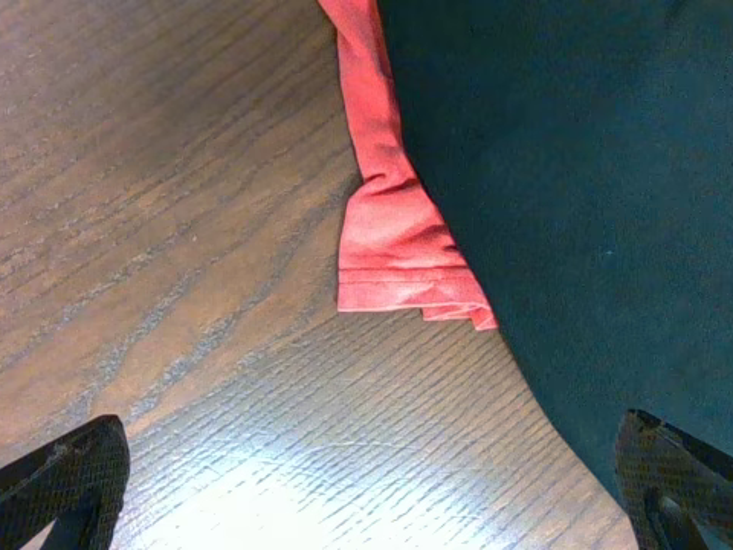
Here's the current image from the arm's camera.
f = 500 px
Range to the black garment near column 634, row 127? approx. 9.4 inches
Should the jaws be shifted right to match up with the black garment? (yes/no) yes
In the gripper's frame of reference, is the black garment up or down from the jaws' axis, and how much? up 1.4 inches
